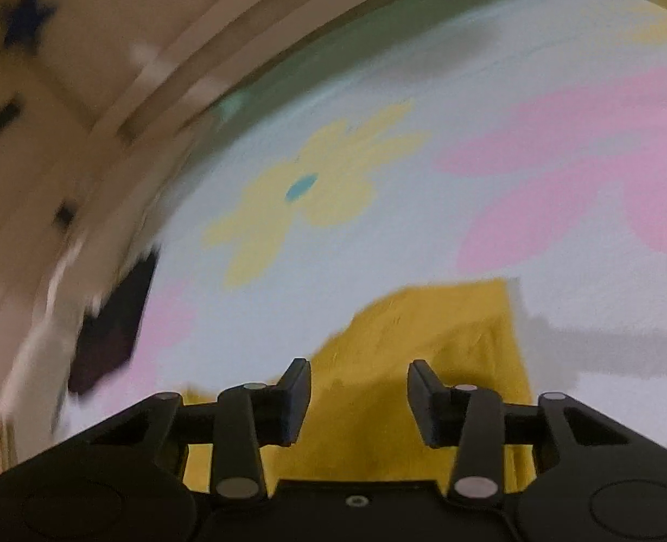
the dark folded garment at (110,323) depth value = 61.2 cm
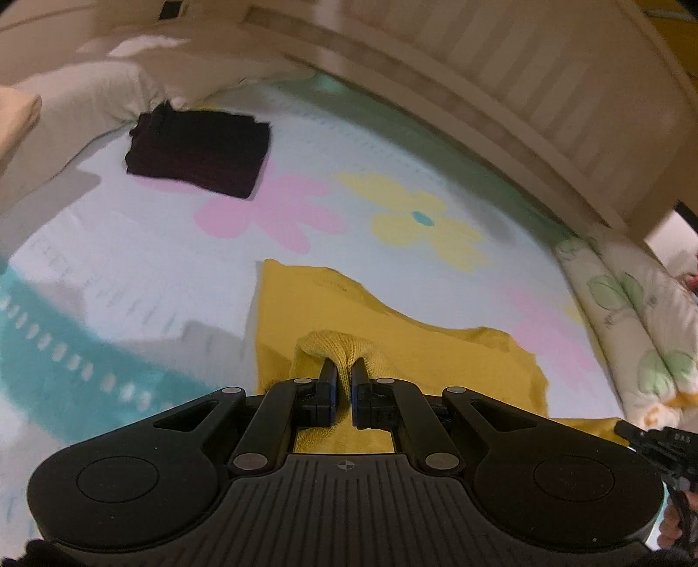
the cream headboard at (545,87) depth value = 79.2 cm
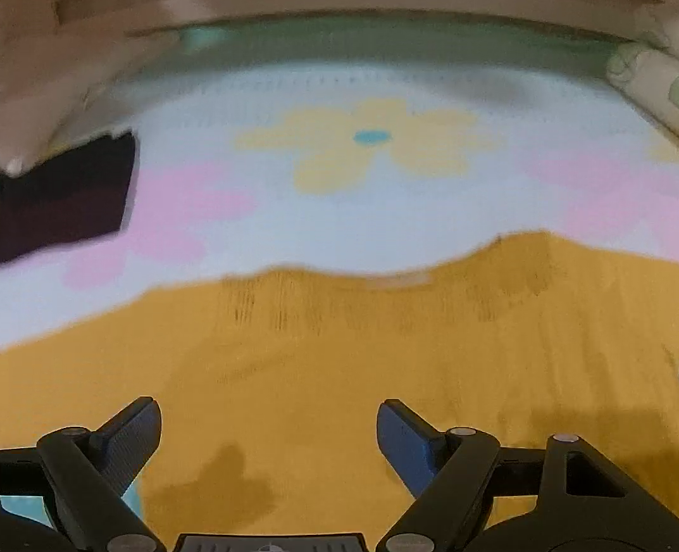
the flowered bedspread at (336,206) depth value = 43.5 cm
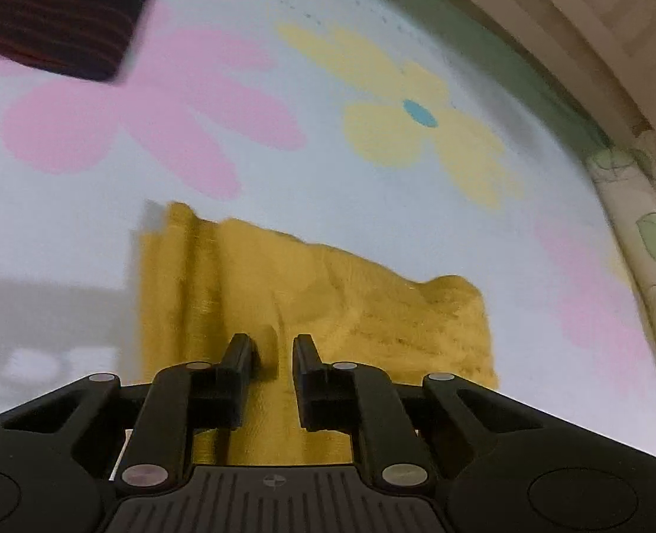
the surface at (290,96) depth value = 35.0 cm
